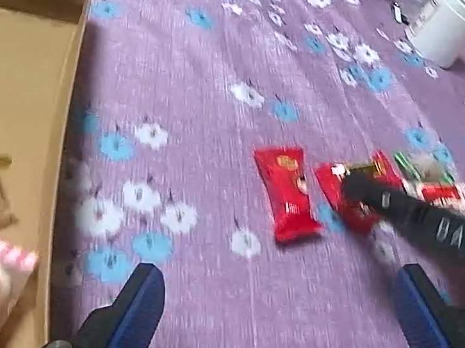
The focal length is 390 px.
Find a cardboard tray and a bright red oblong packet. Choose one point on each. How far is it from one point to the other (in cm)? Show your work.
Cardboard tray: at (0, 7), depth ~ 22.0 cm
Bright red oblong packet: at (282, 166), depth ~ 25.0 cm
Difference in the image plane ~ 23.9 cm
Depth difference = 25.0 - 22.0 = 3.0 cm
Total distance = sqrt(difference in the image plane**2 + depth difference**2) = sqrt(23.9**2 + 3.0**2) = 24.1 cm
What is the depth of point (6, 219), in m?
0.156
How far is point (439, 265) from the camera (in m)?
0.286
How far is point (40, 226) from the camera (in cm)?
16.0
